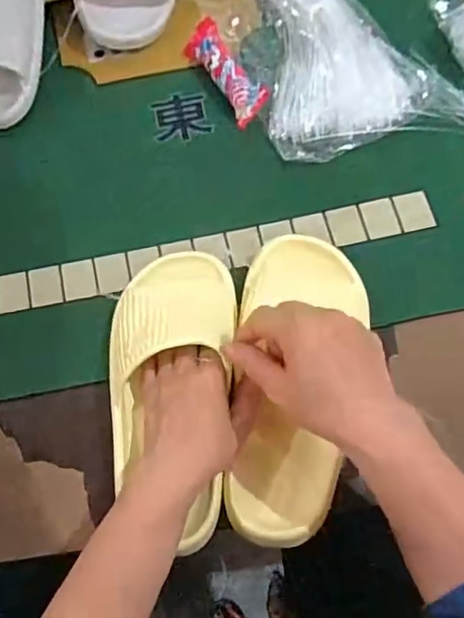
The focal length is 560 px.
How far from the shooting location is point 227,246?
0.531m

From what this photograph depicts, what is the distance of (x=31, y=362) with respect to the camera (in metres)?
0.474

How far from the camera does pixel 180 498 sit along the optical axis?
0.359 metres

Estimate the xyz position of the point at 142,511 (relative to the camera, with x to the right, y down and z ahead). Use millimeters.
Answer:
(-61, 139, 351)

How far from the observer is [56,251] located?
0.534 meters

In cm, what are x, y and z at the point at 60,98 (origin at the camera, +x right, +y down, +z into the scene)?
(-18.1, -20.4, 61.7)

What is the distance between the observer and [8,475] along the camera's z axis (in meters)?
0.429

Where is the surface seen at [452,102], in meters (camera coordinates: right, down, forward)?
(0.201, -0.180, 0.598)

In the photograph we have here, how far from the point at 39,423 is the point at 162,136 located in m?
0.314

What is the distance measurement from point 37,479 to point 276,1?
539mm

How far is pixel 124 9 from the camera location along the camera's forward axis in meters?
0.636

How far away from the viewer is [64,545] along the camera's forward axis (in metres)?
0.404

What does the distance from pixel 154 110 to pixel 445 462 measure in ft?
1.464

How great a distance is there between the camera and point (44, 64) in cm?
63.3

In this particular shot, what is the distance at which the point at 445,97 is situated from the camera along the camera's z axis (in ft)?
1.957
